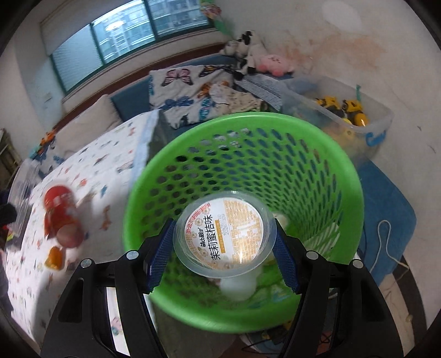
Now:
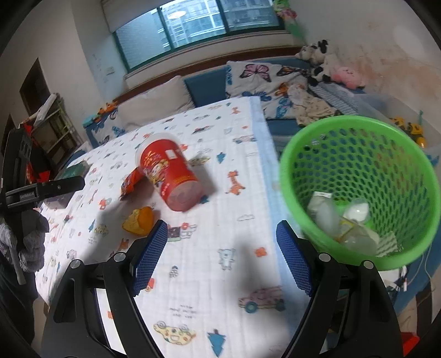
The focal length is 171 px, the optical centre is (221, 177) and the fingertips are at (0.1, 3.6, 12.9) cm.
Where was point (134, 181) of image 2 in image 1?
[47, 224]
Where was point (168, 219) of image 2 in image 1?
[69, 255]
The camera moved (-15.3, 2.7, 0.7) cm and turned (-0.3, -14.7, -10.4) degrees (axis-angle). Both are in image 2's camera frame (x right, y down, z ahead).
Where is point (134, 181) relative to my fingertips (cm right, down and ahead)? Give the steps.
Match in image 1: (47, 224)
Lens distortion: too large to triangulate
Depth by eye ≈ 26.6 cm
Right of the camera ≈ -15.1 cm
Down from the camera ≈ 0.6 cm
From the fingertips = (right, down, depth) - fingertips = (-15.1, 0.6, 26.6) - (0.1, 3.6, 12.9) = (-15.2, -3.0, 13.7) cm
Would closing now pinch that exact spot? no
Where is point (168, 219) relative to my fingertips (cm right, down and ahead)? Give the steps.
Match in image 1: (69, 255)
Lens distortion: too large to triangulate
Depth by eye ≈ 24.0 cm
Right of the camera ≈ -8.0 cm
Down from the camera ≈ 6.2 cm
From the fingertips = (right, down, depth) - fingertips = (-8.0, 6.2, 24.0) - (0.1, 3.6, 12.9) = (-8.1, 2.6, 11.1) cm
Would closing now pinch that exact spot? no
